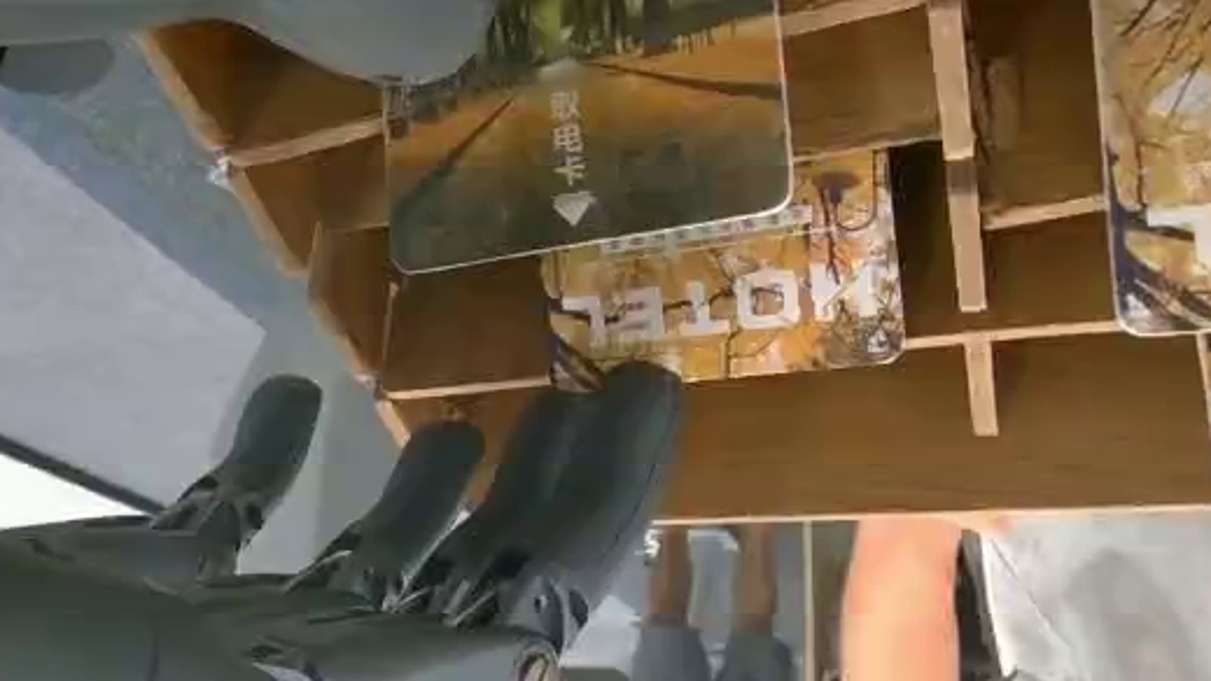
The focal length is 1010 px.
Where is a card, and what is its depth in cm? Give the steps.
Location: (761, 295)
Edges: (546, 290), (894, 256)
Size in pixels = sqrt((894 - 546)^2 + (290 - 256)^2) = 350 px
Real size ≈ 4.9 cm
Distance from the camera = focal length * real size / size in pixels = 1010 * 4.9 / 350 = 14.1 cm
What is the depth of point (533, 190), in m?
0.127
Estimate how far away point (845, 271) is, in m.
0.137
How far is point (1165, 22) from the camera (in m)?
0.117
